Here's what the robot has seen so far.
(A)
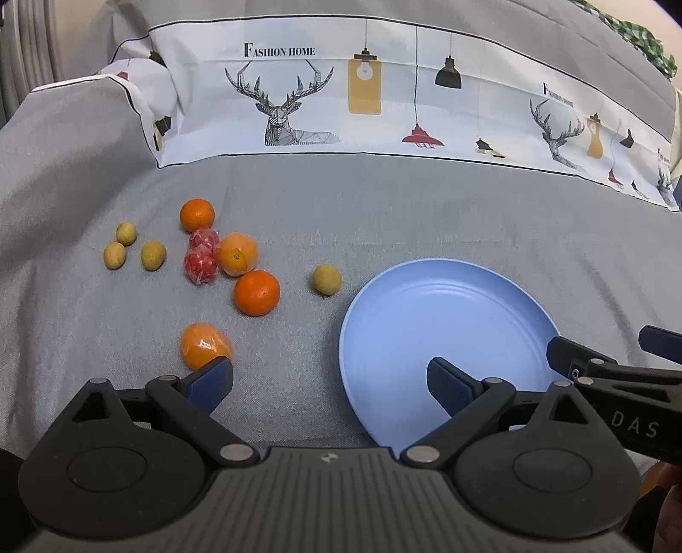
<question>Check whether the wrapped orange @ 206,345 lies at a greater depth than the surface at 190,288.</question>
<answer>Nope.</answer>
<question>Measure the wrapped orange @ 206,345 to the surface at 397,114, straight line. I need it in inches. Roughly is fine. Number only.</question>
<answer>21</answer>
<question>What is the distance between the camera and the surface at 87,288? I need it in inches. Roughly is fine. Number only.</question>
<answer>10</answer>
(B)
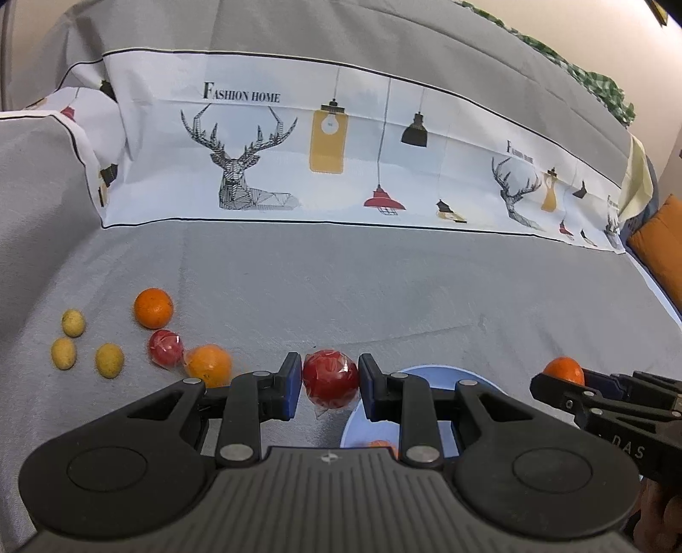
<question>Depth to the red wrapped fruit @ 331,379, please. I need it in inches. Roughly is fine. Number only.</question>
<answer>5</answer>
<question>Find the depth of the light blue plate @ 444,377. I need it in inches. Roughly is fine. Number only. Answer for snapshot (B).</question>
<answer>11</answer>
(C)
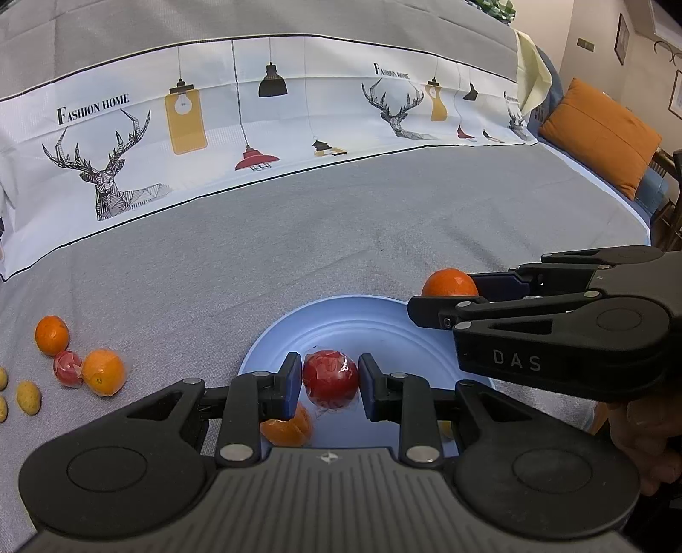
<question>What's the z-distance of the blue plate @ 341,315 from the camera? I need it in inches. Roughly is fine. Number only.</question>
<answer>11</answer>
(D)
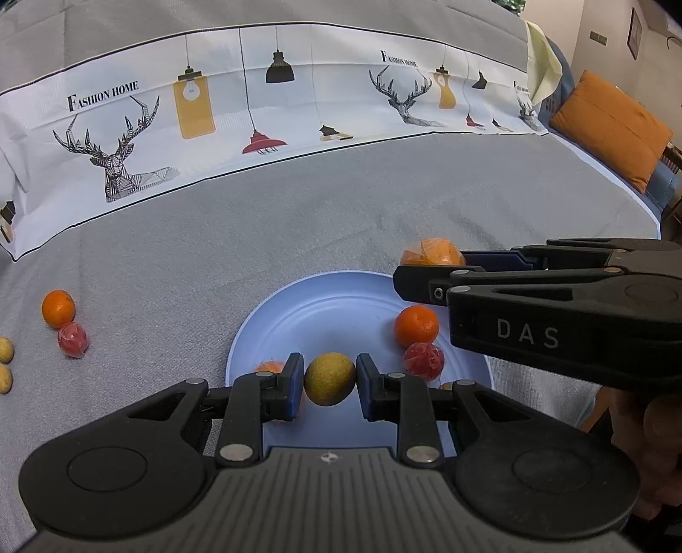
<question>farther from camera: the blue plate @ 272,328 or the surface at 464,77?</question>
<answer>surface at 464,77</answer>
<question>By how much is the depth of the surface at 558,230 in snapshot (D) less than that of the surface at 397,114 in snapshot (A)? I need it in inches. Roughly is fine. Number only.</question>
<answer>4</answer>
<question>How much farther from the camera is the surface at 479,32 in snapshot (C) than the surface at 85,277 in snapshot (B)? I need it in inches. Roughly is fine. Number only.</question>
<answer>15</answer>
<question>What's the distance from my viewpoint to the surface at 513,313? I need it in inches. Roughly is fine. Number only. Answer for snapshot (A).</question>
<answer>11</answer>
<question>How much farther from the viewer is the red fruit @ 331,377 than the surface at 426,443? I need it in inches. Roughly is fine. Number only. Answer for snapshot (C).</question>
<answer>3</answer>
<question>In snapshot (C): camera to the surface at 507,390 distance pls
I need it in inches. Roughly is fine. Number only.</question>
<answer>10</answer>
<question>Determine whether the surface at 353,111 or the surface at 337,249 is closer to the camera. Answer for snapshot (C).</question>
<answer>surface at 337,249</answer>
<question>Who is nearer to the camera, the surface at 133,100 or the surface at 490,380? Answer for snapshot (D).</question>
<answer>surface at 490,380</answer>
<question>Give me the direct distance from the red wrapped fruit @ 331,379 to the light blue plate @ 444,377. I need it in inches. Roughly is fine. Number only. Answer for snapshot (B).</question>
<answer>8</answer>
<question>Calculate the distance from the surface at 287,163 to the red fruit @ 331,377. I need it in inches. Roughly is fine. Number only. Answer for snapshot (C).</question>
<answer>18</answer>
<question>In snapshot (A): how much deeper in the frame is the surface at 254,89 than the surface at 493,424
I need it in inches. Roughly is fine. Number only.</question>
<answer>16</answer>
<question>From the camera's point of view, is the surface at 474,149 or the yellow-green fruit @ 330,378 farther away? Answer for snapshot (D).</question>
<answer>surface at 474,149</answer>
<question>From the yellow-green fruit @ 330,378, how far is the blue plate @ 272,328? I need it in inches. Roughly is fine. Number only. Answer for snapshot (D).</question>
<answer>5</answer>
